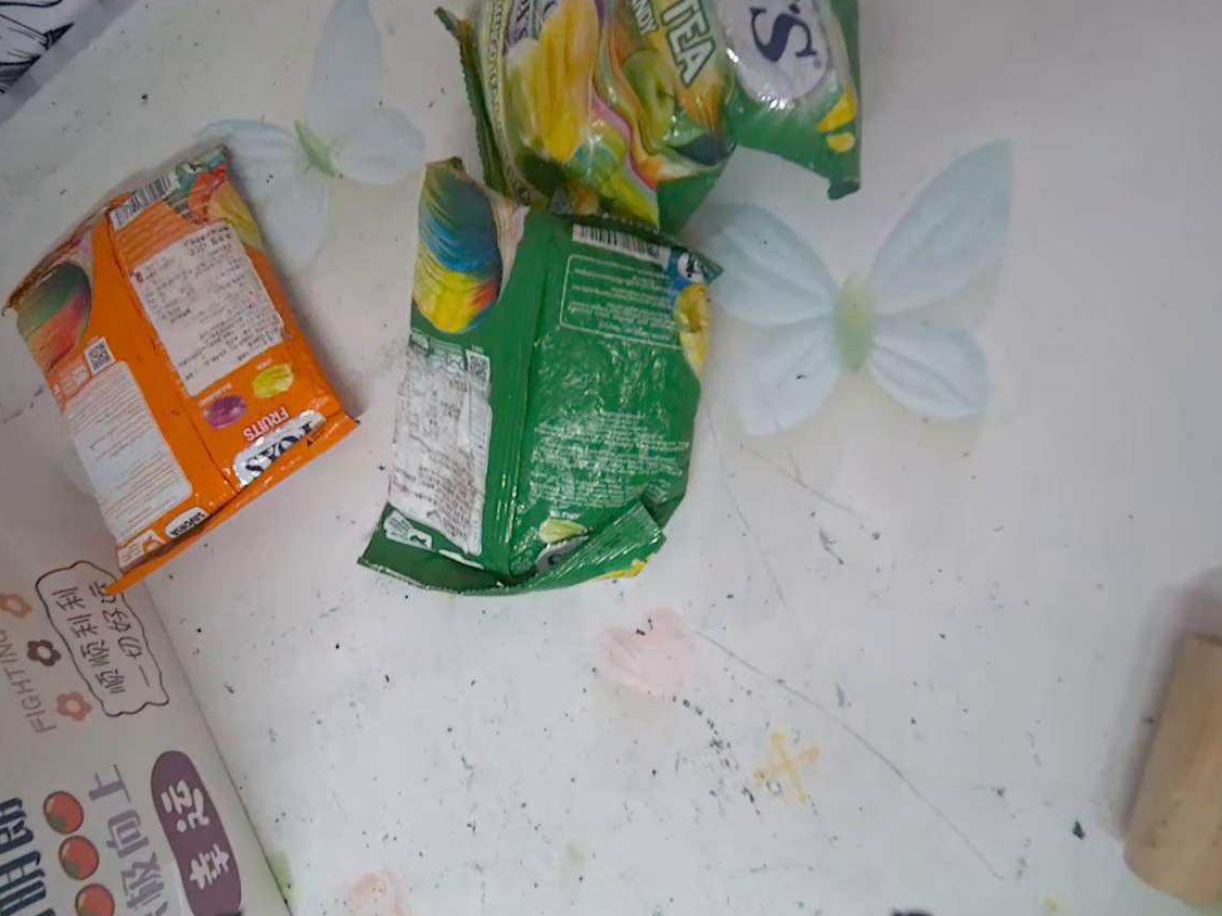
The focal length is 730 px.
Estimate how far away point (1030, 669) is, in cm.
25.2
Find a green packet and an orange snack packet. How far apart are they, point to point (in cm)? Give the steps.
Green packet: at (561, 314), depth ≈ 23.5 cm
Orange snack packet: at (156, 327), depth ≈ 31.3 cm
Offset in the image plane ≈ 17.5 cm
Depth offset = 31.3 − 23.5 = 7.8 cm
Distance = √(offset in the image plane² + depth offset²) = √(17.5² + 7.8²) = 19.2 cm
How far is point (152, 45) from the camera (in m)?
0.348
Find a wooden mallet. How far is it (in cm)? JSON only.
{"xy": [1212, 770], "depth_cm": 21.6}
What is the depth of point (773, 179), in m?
0.268
